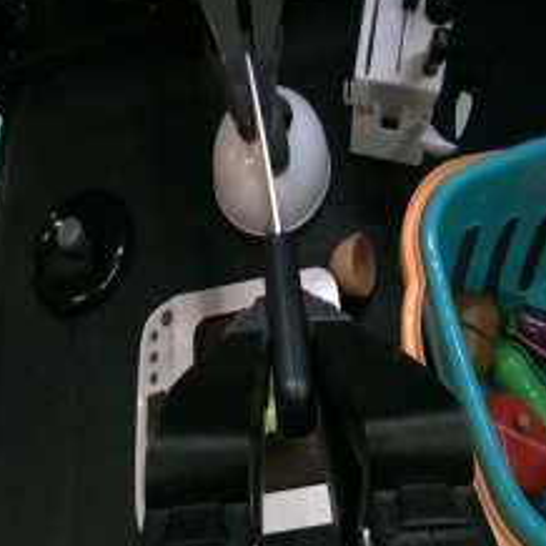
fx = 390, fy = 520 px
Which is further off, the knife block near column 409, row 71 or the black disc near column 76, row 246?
The black disc lies farther out.
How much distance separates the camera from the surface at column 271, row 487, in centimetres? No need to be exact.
The camera is 31 centimetres from the surface at column 271, row 487.
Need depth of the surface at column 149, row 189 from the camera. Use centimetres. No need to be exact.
Approximately 46 centimetres.
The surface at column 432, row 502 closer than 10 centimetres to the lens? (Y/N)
Y
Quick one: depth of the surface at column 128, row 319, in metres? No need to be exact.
I'd say 0.40 metres.
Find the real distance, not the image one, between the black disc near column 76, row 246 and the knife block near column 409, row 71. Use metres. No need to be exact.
About 0.34 metres.
